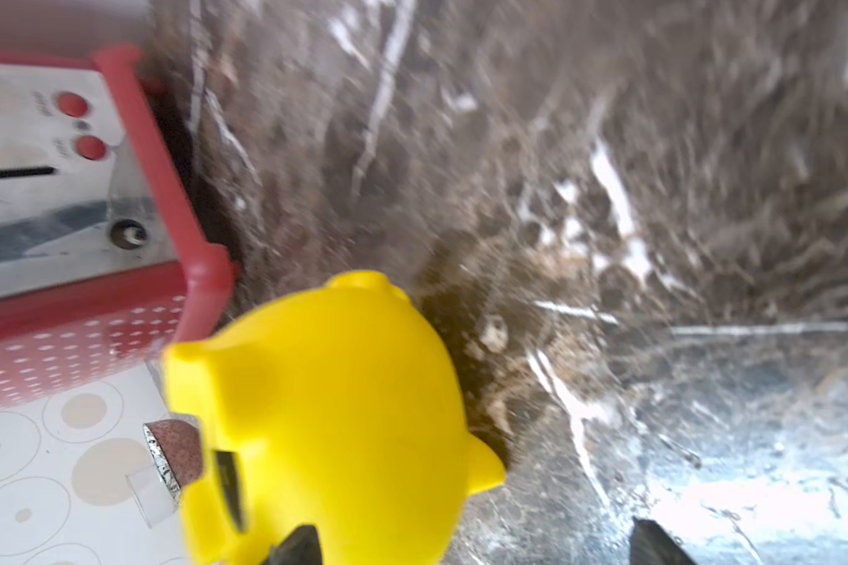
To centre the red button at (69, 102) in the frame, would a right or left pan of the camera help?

left

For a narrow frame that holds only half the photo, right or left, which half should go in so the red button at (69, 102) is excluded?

right

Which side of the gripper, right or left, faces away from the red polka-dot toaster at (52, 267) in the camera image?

right

